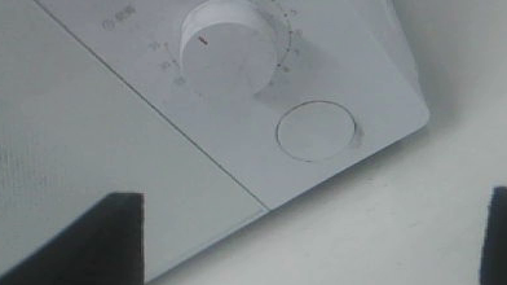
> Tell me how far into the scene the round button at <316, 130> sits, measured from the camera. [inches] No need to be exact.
11 inches
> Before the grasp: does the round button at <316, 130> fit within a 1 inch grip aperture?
No
